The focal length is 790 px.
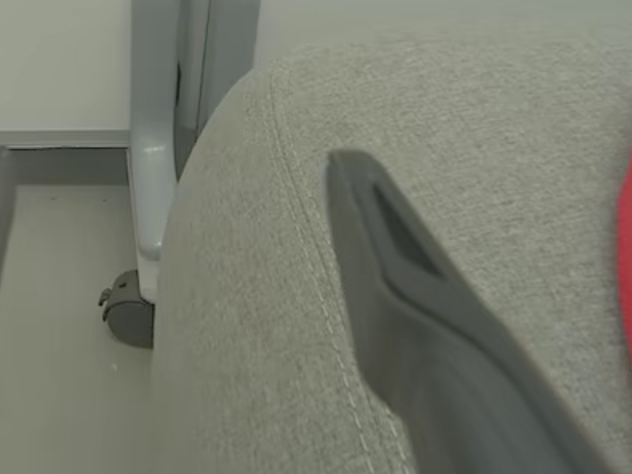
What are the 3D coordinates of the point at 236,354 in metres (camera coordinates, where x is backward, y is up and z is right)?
(-0.280, -0.040, -0.028)

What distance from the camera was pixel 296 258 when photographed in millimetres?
276

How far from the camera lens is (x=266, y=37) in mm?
682

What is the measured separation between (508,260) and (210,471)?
0.119 m

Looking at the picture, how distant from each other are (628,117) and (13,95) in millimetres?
522

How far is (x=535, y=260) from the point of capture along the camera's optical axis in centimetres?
25.1

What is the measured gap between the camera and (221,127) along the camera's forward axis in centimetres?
36.7

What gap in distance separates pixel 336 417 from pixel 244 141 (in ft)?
0.463

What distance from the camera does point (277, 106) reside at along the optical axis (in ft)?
1.114

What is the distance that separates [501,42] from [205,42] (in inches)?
14.24

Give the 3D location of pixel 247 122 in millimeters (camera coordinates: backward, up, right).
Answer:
(-346, 50, -30)

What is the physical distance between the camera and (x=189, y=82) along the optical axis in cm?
68.3

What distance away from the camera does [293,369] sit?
0.830 ft

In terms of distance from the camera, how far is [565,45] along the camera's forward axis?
351 mm

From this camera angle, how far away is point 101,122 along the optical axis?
0.700m

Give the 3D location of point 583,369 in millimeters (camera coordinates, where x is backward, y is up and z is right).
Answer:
(-225, -32, 65)

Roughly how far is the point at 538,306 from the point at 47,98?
1.776ft

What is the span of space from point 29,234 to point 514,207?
531 millimetres
